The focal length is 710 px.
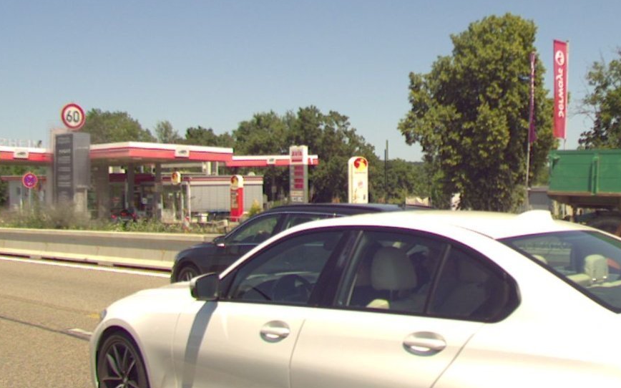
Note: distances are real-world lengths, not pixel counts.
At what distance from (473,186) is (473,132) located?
103 inches

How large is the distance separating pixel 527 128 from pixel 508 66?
3022 millimetres

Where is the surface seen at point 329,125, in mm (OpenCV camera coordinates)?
(2320, -7281, 78629)

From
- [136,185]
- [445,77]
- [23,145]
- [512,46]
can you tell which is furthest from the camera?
[136,185]

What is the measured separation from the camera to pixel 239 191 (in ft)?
176

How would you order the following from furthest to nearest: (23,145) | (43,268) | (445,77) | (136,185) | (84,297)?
(136,185), (23,145), (445,77), (43,268), (84,297)

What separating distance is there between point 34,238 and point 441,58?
22.7 meters

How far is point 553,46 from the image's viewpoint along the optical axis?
29.3m

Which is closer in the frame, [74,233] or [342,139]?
[74,233]

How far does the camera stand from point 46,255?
66.1 ft

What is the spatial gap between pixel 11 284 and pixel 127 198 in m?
36.1

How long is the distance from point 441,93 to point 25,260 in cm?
2326

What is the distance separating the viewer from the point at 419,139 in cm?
3597

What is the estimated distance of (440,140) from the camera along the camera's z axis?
35.0 m

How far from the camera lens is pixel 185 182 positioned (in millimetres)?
55127

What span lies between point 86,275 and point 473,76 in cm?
2360

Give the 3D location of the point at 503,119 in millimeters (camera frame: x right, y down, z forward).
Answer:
(9012, -3361, 32411)

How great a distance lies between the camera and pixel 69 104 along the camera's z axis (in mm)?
21750

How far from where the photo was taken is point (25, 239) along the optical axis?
21.4m

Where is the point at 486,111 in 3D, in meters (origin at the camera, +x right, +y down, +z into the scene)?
(8.36, -3.80, 33.06)

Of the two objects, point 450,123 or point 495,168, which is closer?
point 495,168

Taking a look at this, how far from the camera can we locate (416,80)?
36853 millimetres

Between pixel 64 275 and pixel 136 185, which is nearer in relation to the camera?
pixel 64 275
